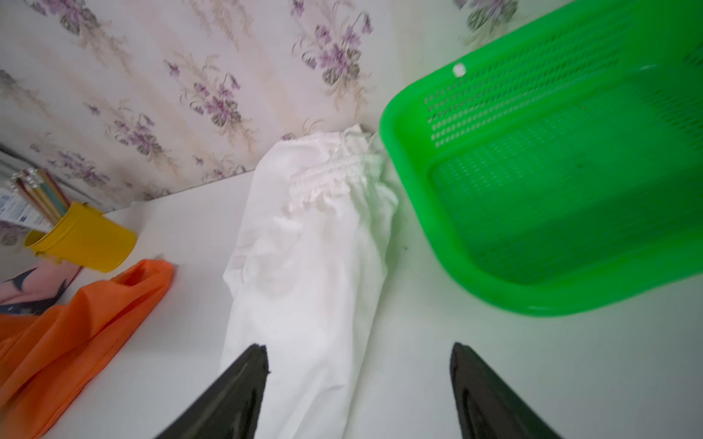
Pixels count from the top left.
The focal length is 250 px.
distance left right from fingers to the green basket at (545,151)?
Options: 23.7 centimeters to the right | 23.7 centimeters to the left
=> 23.7 centimeters to the right
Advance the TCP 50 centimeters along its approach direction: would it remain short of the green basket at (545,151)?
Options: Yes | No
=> No
